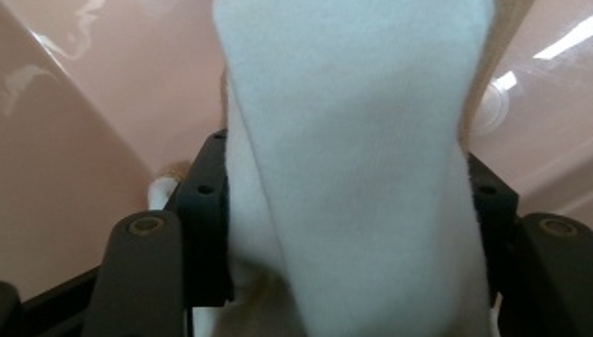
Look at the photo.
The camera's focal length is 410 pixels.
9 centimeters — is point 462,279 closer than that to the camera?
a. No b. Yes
b
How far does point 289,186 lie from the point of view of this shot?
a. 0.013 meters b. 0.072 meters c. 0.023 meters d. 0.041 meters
b
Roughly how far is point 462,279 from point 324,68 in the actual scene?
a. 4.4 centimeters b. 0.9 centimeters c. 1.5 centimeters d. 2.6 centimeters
a
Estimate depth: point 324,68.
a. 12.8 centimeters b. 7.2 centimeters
b
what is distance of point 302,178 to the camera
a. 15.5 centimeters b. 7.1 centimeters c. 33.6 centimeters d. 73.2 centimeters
b
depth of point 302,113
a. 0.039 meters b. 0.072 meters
b
